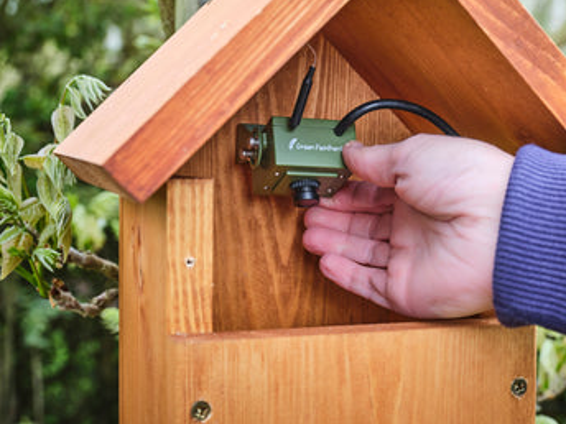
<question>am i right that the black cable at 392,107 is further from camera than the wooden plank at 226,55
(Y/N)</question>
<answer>Y</answer>
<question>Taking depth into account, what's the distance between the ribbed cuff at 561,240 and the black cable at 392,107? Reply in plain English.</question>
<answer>It comes to 122 millimetres.</answer>
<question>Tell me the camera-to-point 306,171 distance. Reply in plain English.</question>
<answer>Depth: 595 millimetres.</answer>
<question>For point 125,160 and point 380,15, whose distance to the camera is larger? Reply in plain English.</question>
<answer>Point 380,15 is more distant.</answer>
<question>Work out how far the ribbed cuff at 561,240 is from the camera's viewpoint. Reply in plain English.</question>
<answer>It's 542 millimetres away.</answer>
